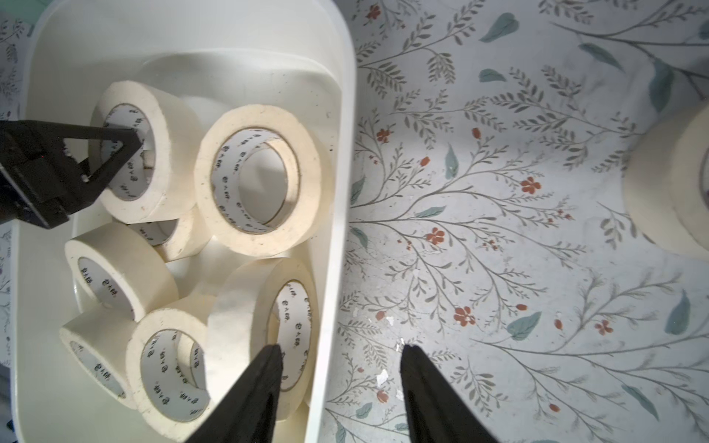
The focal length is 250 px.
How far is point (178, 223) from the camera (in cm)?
26.7
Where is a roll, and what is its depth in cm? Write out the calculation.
Location: (252, 128)
Endpoints: (229, 111), (294, 246)
Span in the image = sqrt((294 - 229)^2 + (246 - 111)^2) = 150 px
Real span ≈ 11.7 cm
Distance from the camera = focal length * real span / span in the image = 250 * 11.7 / 150 = 19.5 cm
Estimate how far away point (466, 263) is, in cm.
23.8
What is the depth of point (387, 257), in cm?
25.6
